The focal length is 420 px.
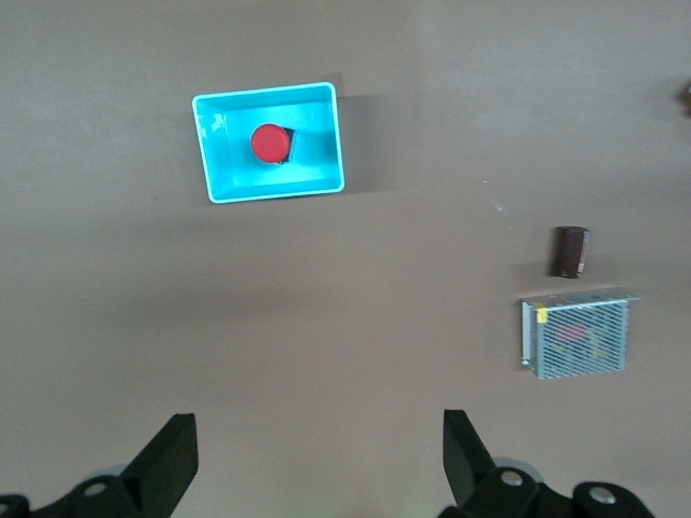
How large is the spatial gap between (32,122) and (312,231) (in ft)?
1.169

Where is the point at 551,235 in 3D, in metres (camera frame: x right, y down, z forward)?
(0.255, -0.035, 0.525)

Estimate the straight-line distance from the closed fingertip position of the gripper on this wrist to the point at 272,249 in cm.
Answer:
38.9

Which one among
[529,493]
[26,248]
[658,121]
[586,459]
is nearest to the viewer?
[529,493]

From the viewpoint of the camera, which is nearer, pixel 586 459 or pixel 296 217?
pixel 296 217

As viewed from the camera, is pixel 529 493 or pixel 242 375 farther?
pixel 242 375

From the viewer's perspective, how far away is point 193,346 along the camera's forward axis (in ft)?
1.879

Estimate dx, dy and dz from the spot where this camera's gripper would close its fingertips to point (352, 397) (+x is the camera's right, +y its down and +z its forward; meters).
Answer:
(0.015, 0.128, 0.428)

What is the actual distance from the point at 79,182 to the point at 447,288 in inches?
18.98

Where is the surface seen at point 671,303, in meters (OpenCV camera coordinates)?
(0.427, 0.053, 0.549)

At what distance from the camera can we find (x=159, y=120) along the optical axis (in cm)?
49.3

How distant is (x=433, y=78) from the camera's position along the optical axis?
477 millimetres

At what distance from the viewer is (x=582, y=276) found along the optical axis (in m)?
0.540

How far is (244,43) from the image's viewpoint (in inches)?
18.48

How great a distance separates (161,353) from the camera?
1.889ft

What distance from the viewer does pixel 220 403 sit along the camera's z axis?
597 millimetres

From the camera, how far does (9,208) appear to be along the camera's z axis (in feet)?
1.714

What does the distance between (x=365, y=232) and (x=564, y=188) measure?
249mm

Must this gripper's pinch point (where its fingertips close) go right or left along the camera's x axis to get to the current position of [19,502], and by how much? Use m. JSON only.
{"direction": "left", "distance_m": 0.067}

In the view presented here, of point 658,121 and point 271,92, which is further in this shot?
point 658,121

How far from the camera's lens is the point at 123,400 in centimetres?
59.8

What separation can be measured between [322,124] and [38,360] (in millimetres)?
511

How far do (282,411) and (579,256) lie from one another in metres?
0.448

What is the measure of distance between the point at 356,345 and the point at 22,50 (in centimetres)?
53.0

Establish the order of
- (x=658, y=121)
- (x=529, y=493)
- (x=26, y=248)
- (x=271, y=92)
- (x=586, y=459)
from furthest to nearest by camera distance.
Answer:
(x=586, y=459) > (x=26, y=248) > (x=658, y=121) > (x=271, y=92) > (x=529, y=493)

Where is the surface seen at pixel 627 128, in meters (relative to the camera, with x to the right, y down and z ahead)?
(0.330, -0.159, 0.490)

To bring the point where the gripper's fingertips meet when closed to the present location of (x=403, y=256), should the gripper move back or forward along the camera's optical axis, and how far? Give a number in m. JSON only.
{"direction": "forward", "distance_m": 0.371}
